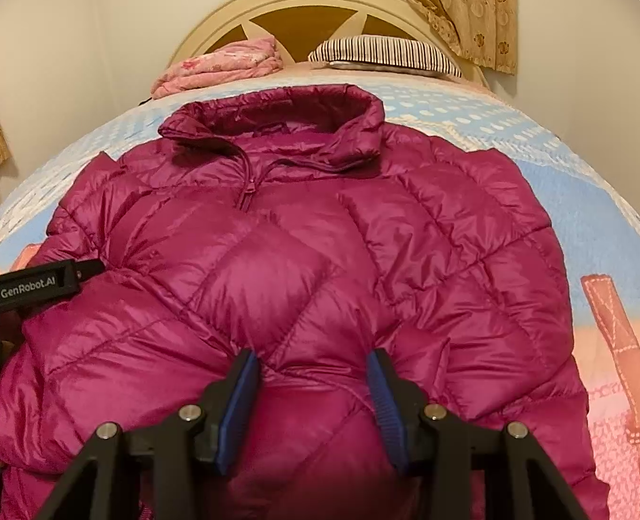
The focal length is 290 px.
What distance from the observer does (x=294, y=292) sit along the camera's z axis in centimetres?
12.2

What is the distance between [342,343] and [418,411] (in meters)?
0.046

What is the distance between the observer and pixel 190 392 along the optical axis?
0.091 m

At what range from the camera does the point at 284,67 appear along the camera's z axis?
1.247 meters

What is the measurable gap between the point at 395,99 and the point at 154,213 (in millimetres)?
545

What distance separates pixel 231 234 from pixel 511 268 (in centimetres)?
14.4

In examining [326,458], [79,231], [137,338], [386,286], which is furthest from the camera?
[79,231]

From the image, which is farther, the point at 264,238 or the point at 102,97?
the point at 102,97

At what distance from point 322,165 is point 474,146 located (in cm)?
25.6

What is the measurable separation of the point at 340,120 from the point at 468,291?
0.228 m

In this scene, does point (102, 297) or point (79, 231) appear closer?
point (102, 297)

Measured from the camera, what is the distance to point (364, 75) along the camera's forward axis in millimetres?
875

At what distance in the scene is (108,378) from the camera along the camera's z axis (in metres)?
0.084

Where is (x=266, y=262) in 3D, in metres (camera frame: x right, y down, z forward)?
(-0.024, 0.001, 0.131)

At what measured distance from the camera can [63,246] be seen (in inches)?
6.24

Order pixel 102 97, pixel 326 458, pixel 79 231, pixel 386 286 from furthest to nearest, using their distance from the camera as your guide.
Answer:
pixel 102 97, pixel 79 231, pixel 386 286, pixel 326 458

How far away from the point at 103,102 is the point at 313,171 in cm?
218.6

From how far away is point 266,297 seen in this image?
0.392 feet

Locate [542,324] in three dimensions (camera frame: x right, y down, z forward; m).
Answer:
(0.106, 0.028, 0.107)

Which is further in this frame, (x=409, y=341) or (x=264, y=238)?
(x=264, y=238)

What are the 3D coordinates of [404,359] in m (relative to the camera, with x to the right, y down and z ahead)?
(0.035, 0.040, 0.111)

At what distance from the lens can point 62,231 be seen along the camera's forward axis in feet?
0.539

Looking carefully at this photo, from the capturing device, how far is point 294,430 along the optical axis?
85 millimetres
